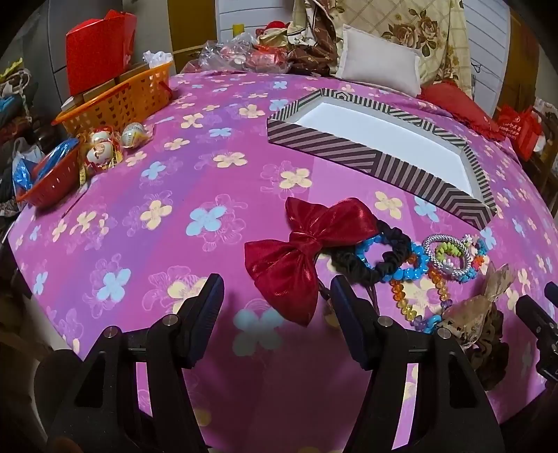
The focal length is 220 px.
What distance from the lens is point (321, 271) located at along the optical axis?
162 millimetres

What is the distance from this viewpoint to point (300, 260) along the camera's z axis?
0.494 ft

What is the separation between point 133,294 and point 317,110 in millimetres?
408

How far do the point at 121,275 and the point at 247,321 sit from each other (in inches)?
4.92

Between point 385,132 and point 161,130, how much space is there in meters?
0.404

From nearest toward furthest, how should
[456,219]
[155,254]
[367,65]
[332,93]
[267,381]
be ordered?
[267,381] → [155,254] → [456,219] → [332,93] → [367,65]

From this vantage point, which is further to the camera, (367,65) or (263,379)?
(367,65)

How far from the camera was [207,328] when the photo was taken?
0.280 ft

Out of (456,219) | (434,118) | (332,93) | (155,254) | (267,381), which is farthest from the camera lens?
(434,118)

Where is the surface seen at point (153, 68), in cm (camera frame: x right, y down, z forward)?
(-27.8, -36.4, 32.8)

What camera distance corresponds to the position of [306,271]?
0.480ft

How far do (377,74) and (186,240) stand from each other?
38.17 inches

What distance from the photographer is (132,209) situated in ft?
0.679

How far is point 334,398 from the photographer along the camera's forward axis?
0.102 m

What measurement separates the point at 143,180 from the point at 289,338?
0.254 metres

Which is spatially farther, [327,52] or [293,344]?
[327,52]

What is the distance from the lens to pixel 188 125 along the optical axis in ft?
1.085

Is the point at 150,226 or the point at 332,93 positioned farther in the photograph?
the point at 332,93

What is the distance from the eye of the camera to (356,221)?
0.514 feet

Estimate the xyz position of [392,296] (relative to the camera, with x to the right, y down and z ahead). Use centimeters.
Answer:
(9.2, 5.4, 14.6)

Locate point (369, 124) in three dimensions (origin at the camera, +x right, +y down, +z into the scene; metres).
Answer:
(0.172, -0.192, 0.337)

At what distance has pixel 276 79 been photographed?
0.558 m

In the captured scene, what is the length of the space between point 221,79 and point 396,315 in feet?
2.550
